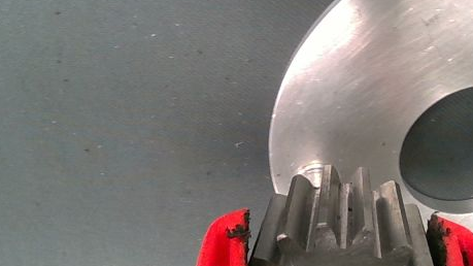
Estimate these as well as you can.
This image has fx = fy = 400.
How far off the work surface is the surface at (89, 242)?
0.000m
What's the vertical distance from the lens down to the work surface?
0.122m
